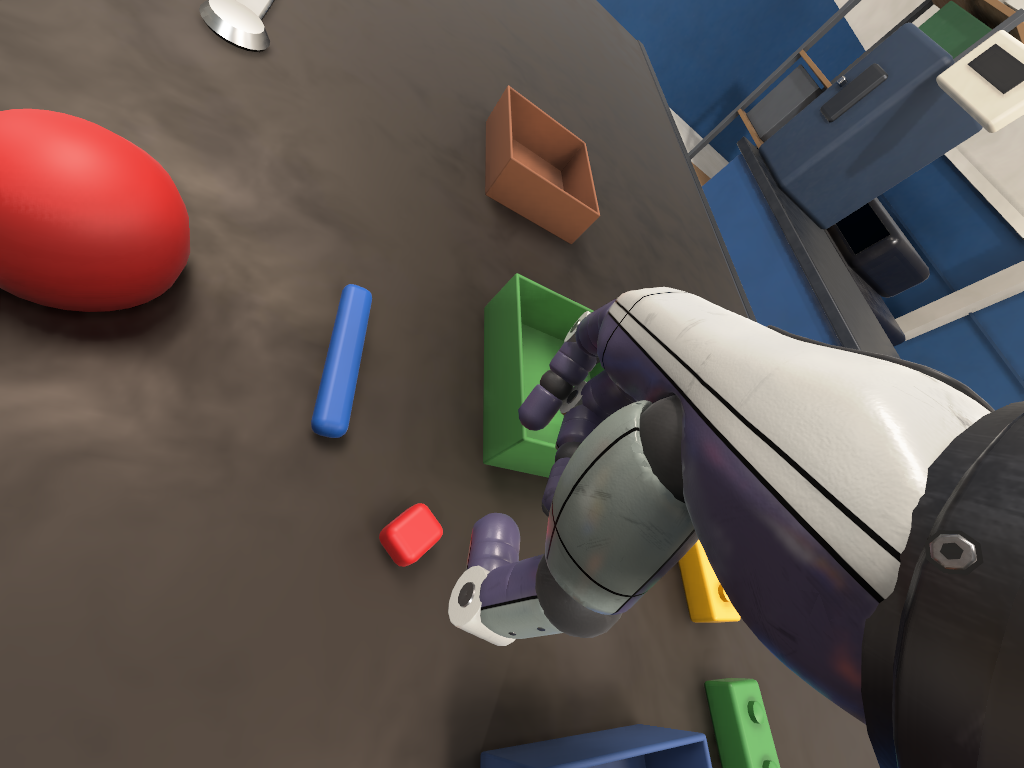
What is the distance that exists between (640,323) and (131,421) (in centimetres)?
20.7

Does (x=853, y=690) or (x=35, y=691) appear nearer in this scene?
(x=853, y=690)

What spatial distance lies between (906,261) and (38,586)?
4669 millimetres

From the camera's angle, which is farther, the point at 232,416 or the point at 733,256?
the point at 733,256

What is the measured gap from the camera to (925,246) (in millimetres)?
4028

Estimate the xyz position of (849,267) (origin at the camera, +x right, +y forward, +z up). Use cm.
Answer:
(273.0, 347.9, 94.2)

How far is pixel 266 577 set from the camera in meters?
0.183

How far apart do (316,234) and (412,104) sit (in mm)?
217

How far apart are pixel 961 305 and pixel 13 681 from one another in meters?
5.252

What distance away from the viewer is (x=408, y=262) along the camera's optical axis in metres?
0.313

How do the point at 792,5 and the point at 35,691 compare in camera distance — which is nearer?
the point at 35,691

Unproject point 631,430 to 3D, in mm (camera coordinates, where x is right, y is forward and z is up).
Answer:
(23, 83, -9)

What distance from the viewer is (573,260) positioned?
45.4cm

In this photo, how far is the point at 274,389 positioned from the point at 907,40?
3577 mm

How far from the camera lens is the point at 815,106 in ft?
8.694

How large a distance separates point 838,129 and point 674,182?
2.561 metres

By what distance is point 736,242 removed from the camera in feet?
9.127

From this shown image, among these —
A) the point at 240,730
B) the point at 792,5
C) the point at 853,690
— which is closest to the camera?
the point at 853,690

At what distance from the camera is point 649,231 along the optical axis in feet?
2.026

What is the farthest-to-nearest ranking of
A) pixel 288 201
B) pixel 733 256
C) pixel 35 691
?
pixel 733 256 → pixel 288 201 → pixel 35 691

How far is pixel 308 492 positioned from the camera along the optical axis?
20.7 cm

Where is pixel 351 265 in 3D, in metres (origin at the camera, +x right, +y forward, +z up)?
(-0.105, 0.282, 0.078)

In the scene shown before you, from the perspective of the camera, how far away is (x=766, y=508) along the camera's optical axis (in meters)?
0.056
